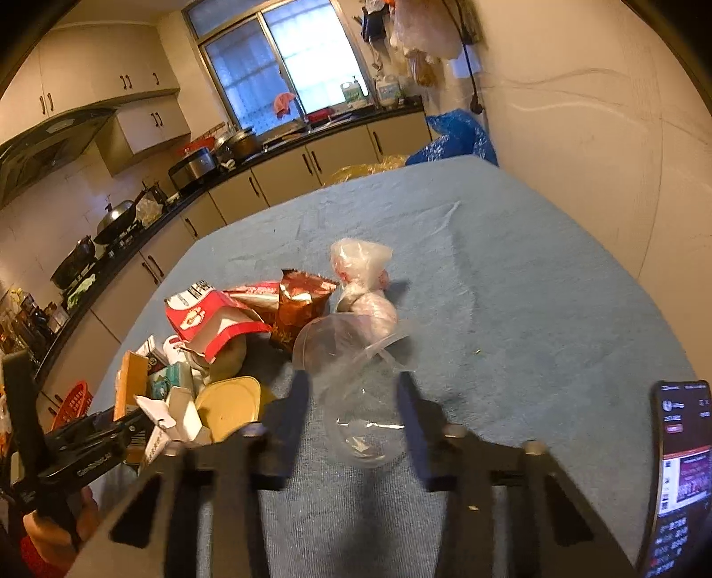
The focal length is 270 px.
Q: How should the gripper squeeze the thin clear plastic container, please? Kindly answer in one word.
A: Gently
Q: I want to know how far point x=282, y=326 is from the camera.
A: 7.5 inches, roughly.
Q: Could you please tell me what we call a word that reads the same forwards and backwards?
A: A palindrome
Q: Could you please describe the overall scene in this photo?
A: The photo shows a kitchen with a large table under a cloth in the foreground, holding a group of packages and clear plastic containers. Behind it, a dark-topped counter with cabinets runs along the walls beneath a window. Black gripper fingers reach in from the bottom edge, and a phone with a lit screen is at the right.
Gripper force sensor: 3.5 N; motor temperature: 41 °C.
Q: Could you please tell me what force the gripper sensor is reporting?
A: 3.5 N
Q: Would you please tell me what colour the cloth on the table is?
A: The tablecloth is blue-grey.
